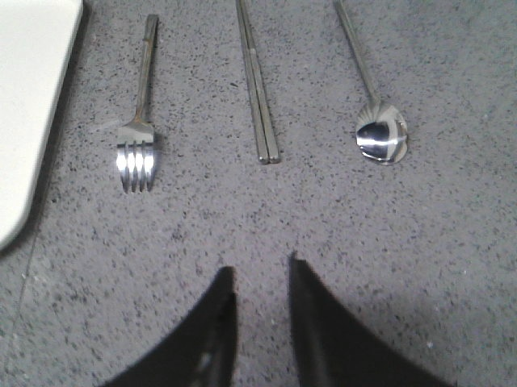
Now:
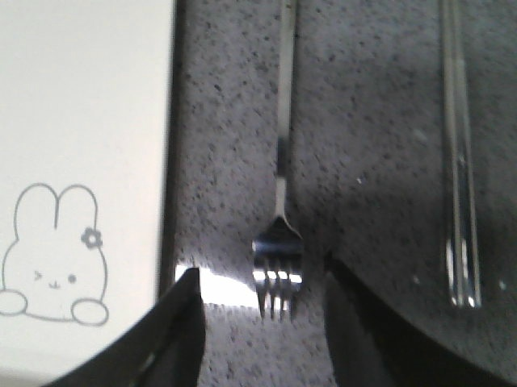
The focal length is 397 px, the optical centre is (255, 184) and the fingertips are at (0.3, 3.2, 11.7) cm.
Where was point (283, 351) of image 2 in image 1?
[142, 212]
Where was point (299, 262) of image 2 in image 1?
[151, 147]
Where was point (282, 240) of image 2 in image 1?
[138, 130]
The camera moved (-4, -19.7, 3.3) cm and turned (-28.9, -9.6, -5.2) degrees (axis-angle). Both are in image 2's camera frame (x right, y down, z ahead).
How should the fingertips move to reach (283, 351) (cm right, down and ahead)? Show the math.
In image 1: (142, 212)
Lens distortion: small
Without the rotation = (142, 212) rotated by (28.9, 9.6, 5.2) degrees = (212, -6)
Parallax in y = -6 - 351 = -357 px
Pixels from centre = -6 - 184 = -190 px
Depth = (focal length * move down - pixels from centre * move ahead) / parallax = (397 * (-19.7) - (-190) * 3.3) / (-357) = (-7820.9 - (-627)) / (-357) = -7193.9 / (-357) = 20.2 cm
Right of the camera = (x - centre x) * depth / focal length = (283 - 255) * 20.2 / 397 = 1.4 cm
Down from the camera = (y - centre y) * depth / focal length = (351 - 184) * 20.2 / 397 = 8.5 cm
From the fingertips = (right, down, depth) - fingertips = (1.4, 8.5, 20.2) - (0.3, 3.2, 11.7) = (1.1, 5.3, 8.5) cm
Would closing now pinch that exact spot? no
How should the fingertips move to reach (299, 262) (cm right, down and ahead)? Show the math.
In image 1: (151, 147)
Lens distortion: small
Without the rotation = (151, 147) rotated by (28.9, 9.6, 5.2) degrees = (222, -90)
Parallax in y = -90 - 262 = -352 px
Pixels from centre = -90 - 184 = -274 px
Depth = (focal length * move down - pixels from centre * move ahead) / parallax = (397 * (-19.7) - (-274) * 3.3) / (-352) = (-7820.9 - (-904.2)) / (-352) = -6916.7 / (-352) = 19.6 cm
Right of the camera = (x - centre x) * depth / focal length = (299 - 255) * 19.6 / 397 = 2.2 cm
Down from the camera = (y - centre y) * depth / focal length = (262 - 184) * 19.6 / 397 = 3.9 cm
From the fingertips = (right, down, depth) - fingertips = (2.2, 3.9, 19.6) - (0.3, 3.2, 11.7) = (1.9, 0.7, 7.9) cm
Would closing now pinch that exact spot? no
